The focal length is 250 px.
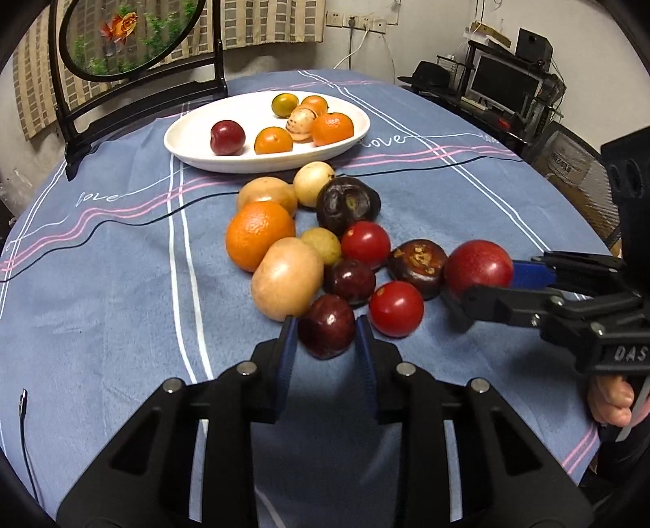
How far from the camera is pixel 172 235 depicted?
0.579ft

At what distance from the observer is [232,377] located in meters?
0.071

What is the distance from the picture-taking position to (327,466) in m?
0.087

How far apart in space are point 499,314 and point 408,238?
0.331ft

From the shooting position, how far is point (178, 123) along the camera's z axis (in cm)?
25.6

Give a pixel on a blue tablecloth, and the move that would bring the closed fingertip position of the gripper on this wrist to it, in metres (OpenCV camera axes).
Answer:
(122, 325), offset (-0.134, 0.010, -0.010)

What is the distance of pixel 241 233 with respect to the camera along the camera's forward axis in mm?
134

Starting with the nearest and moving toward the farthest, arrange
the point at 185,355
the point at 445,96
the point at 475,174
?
1. the point at 185,355
2. the point at 475,174
3. the point at 445,96

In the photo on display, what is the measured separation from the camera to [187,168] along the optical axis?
0.756ft

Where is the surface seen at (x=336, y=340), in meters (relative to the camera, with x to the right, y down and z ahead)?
(0.006, 0.040, 0.115)

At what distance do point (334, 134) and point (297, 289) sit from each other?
183 mm

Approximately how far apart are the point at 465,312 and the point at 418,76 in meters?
1.352

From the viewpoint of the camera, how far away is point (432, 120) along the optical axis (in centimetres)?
36.0

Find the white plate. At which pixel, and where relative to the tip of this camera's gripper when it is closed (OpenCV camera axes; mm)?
[183, 142], offset (-174, -177, 118)

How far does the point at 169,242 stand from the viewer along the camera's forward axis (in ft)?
0.561

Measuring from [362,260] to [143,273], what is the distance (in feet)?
0.509

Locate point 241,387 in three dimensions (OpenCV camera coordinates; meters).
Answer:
(-0.026, 0.040, 0.067)

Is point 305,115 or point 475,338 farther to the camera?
point 305,115

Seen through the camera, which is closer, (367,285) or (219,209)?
(367,285)
